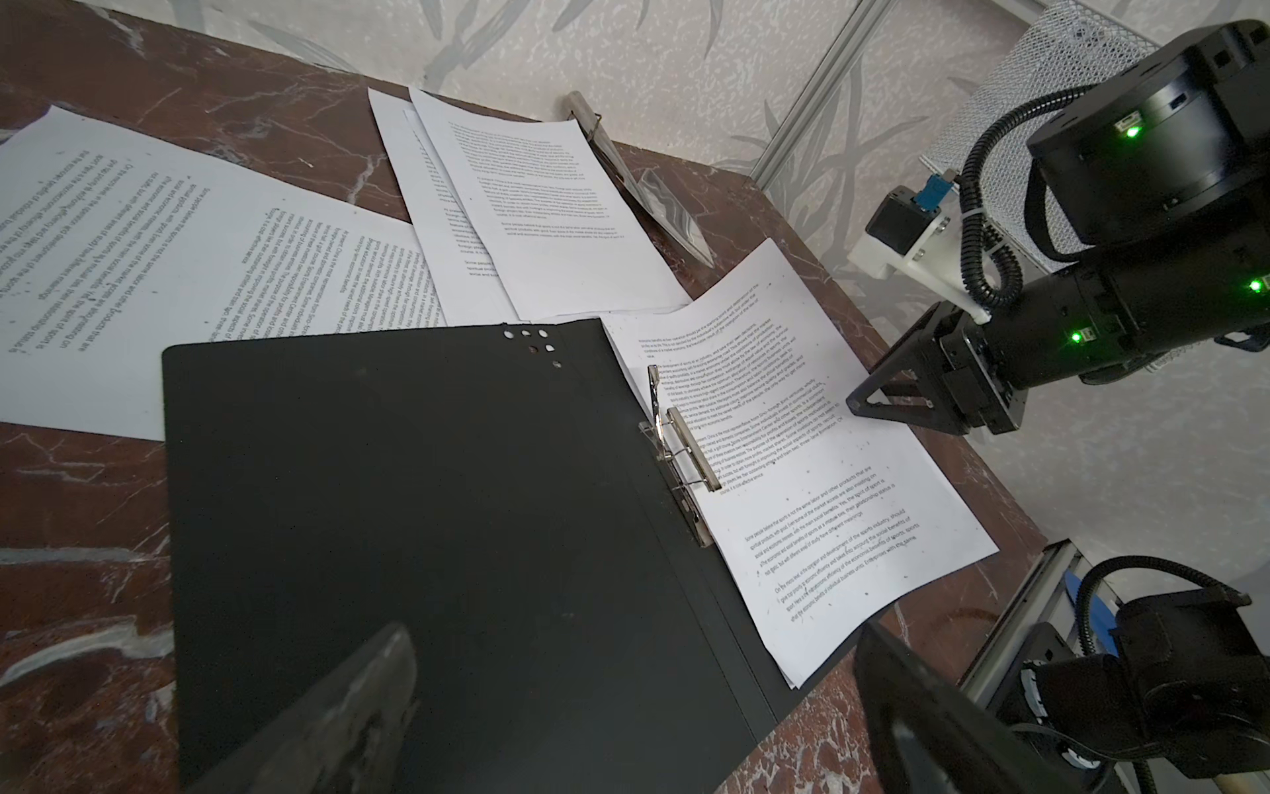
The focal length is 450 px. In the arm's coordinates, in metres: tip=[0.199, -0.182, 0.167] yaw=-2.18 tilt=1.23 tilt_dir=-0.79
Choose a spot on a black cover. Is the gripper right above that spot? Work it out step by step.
Black cover: pixel (421, 478)
Going straight down, the gripper lands at: (475, 741)
Error right in the picture ≈ -0.056 m
Error up in the picture ≈ 0.113 m
Picture right, in the arm's axes = (cos(yaw), sin(yaw)) = (cos(-2.18), sin(-2.18)) = (-0.572, -0.820)
Picture up, in the arm's axes = (-sin(yaw), cos(yaw)) = (0.820, -0.572)
Move = error right × picture right + error up × picture up = -0.056 × (-0.572, -0.820) + 0.113 × (0.820, -0.572) = (0.125, -0.019) m
New position = tip + move = (0.199, -0.182) + (0.125, -0.019) = (0.324, -0.201) m
Distance to move = √(0.125² + (-0.019)²) = 0.126 m
Lined up (within 0.02 m)? 0.126 ≥ 0.02, so no
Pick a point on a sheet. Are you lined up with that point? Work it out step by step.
Sheet: pixel (840, 519)
Going straight down, the gripper lands at: (475, 741)
Error right in the picture ≈ 0.287 m
Error up in the picture ≈ 0.159 m
Picture right, in the arm's axes = (cos(yaw), sin(yaw)) = (cos(-2.18), sin(-2.18)) = (-0.572, -0.820)
Picture up, in the arm's axes = (-sin(yaw), cos(yaw)) = (0.820, -0.572)
Move = error right × picture right + error up × picture up = 0.287 × (-0.572, -0.820) + 0.159 × (0.820, -0.572) = (-0.034, -0.326) m
New position = tip + move = (0.199, -0.182) + (-0.034, -0.326) = (0.165, -0.508) m
Distance to move = √((-0.034)² + (-0.326)²) = 0.328 m
Lined up (within 0.02 m)? 0.328 ≥ 0.02, so no
